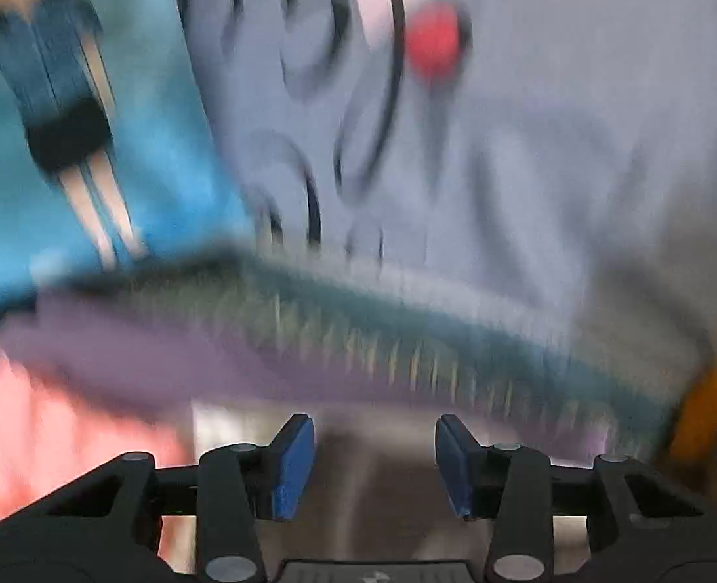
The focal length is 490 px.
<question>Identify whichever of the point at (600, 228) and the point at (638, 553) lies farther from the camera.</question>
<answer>The point at (600, 228)</answer>
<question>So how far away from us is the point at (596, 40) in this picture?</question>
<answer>About 23 centimeters</answer>
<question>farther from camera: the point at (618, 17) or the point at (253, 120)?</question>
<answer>The point at (253, 120)</answer>
